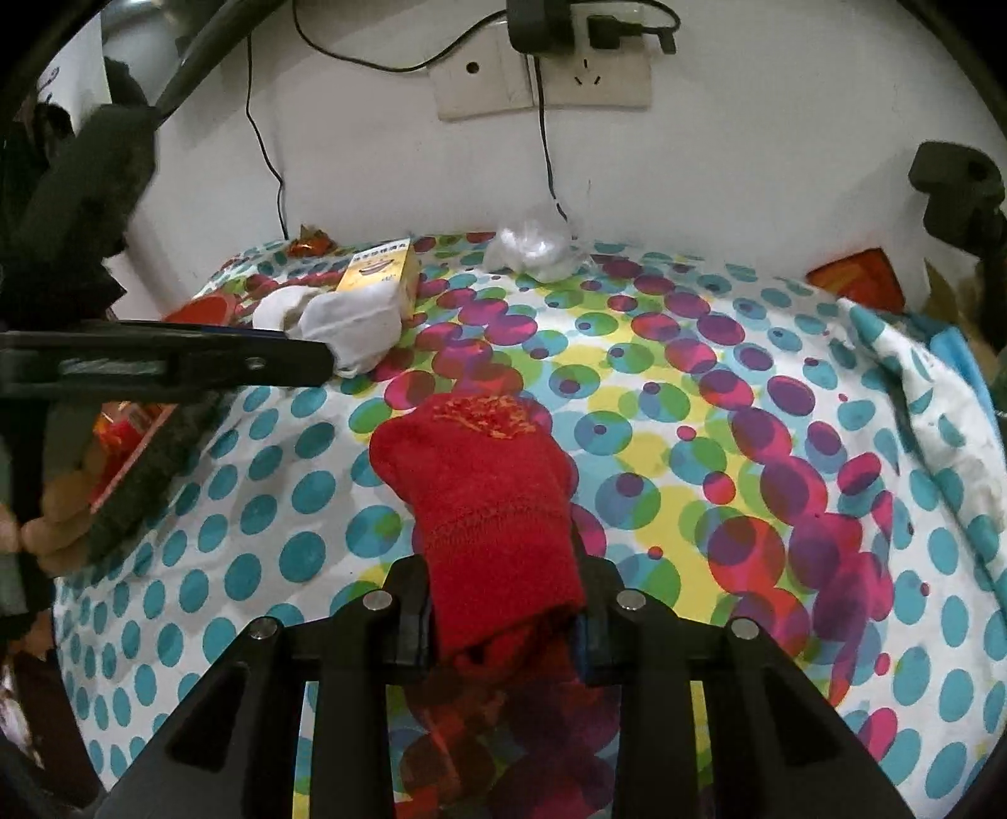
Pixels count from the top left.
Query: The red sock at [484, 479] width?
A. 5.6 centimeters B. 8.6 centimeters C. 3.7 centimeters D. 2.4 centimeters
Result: C.
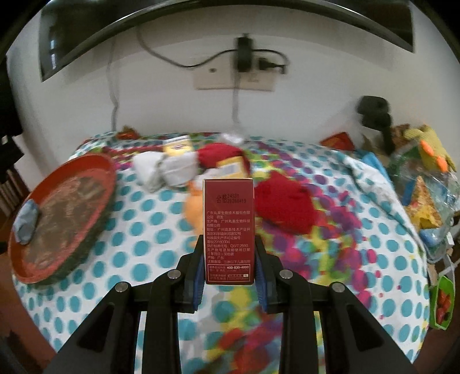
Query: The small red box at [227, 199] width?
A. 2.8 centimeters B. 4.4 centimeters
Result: A.
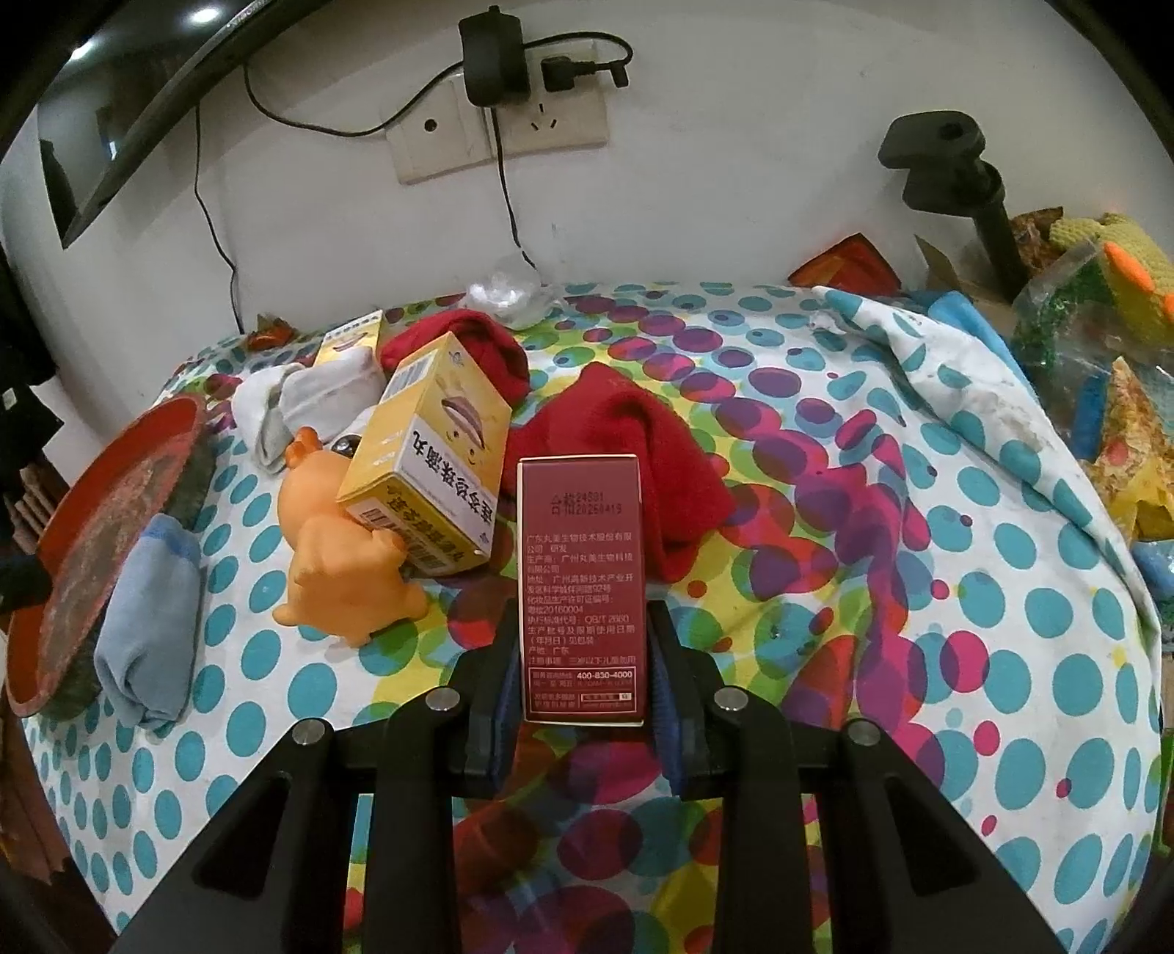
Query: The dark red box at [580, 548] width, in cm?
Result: 2.7 centimeters
